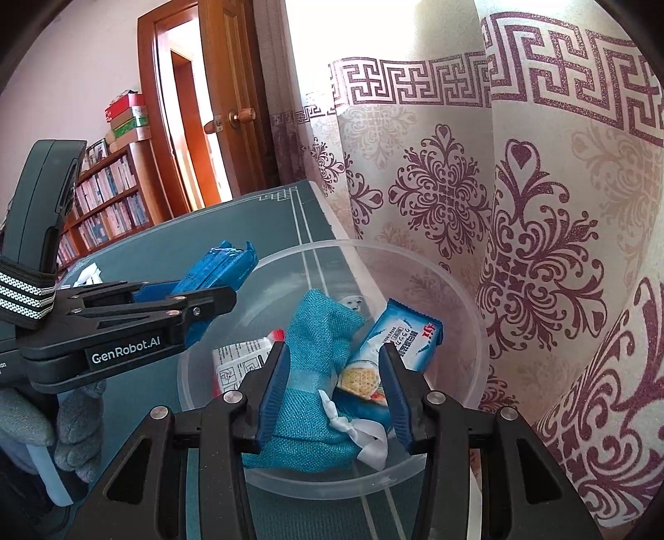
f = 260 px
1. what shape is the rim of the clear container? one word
Round
2. What is the distance between the camera and the spot at x=328, y=84?
0.329 m
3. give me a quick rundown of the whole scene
A clear plastic bowl holding a teal cloth bundle and some small packets sits on a dark green table, with open gripper jaws in front of it. Another black gripper labelled GenRobot.AI is on the left, next to a shiny blue wrapper. Behind are patterned curtains, an open wooden door and a bookshelf.
4. Can you tell how far the blue-and-white cracker packet at x=416, y=337 is from the camera?
0.169 m
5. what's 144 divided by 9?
It's 16
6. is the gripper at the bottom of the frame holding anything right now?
It doesn't look like it's gripping anything; its two jaws are open in front of the items in the bowl.
7. How much farther into the scene does the spot at x=403, y=131 lie than the teal cloth pouch at x=316, y=345?
0.086 m
